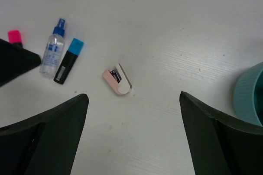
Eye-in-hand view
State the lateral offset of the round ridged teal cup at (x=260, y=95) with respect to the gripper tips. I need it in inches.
Right 9 inches.
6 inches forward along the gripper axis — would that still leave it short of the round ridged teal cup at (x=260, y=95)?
No.
